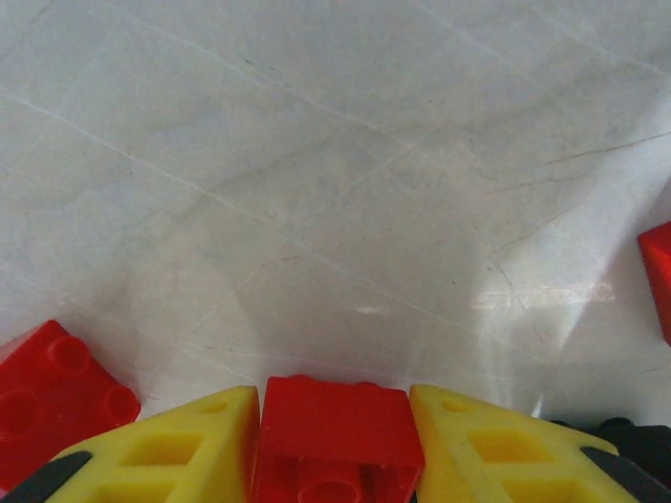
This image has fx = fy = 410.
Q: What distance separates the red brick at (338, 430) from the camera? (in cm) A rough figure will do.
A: about 8 cm
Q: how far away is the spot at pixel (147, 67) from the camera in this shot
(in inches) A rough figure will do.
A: about 3 in
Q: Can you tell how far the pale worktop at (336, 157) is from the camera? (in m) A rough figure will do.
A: about 0.08 m
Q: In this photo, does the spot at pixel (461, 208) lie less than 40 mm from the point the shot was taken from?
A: no
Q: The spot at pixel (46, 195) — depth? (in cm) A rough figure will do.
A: about 8 cm
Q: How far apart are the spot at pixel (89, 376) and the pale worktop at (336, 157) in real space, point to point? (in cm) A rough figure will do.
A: about 7 cm
